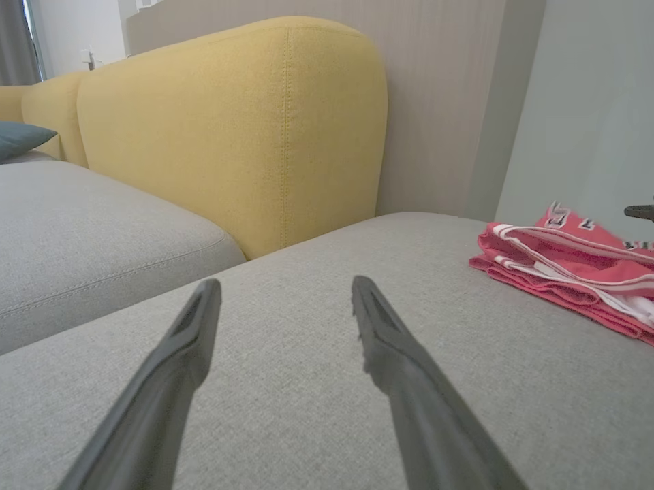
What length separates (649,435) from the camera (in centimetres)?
19.1

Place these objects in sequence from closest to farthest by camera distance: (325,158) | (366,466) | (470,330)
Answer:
(366,466)
(470,330)
(325,158)

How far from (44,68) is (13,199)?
2.707 m

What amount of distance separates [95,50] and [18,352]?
208.1 cm

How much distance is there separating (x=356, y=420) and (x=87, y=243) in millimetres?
450

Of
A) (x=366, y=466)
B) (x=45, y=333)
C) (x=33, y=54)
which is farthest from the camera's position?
(x=33, y=54)

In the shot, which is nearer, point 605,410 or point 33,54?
point 605,410

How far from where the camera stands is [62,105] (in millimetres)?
1210

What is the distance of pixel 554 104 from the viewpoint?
2.494 ft

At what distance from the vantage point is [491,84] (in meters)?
0.612

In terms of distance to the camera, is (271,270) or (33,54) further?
(33,54)

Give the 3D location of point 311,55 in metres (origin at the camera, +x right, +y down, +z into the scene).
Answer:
(-0.024, -0.288, 0.513)

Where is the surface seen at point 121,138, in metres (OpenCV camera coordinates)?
(-0.588, -0.309, 0.894)

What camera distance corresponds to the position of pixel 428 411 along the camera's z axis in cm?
6.5

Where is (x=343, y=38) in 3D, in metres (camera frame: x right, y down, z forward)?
(0.026, -0.341, 0.564)

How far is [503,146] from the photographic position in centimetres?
77.0

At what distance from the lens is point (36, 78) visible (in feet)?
8.174

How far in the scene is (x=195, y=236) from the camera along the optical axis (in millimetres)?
524

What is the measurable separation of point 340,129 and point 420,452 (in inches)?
22.45

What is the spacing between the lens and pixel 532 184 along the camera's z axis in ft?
2.686

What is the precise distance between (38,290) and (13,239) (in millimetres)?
134

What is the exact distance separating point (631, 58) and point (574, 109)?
0.116 m
